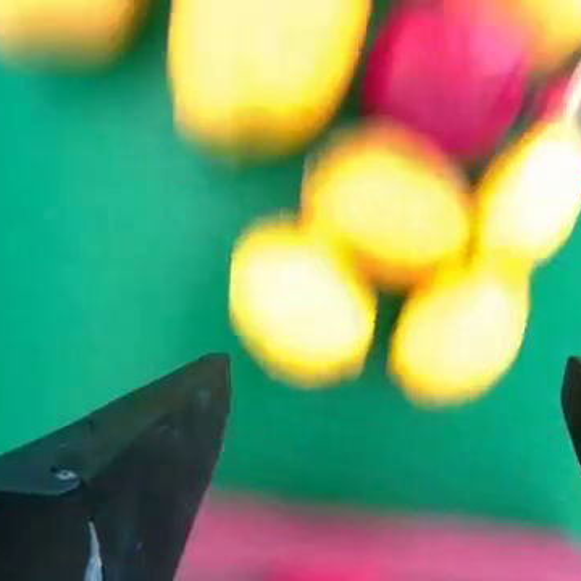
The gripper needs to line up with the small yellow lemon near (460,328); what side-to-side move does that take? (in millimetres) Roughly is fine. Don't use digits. right thirty-nine millimetres
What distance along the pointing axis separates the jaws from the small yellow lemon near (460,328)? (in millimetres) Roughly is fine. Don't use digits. one hundred ten millimetres
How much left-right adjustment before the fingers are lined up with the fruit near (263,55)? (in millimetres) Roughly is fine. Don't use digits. left thirty-nine millimetres
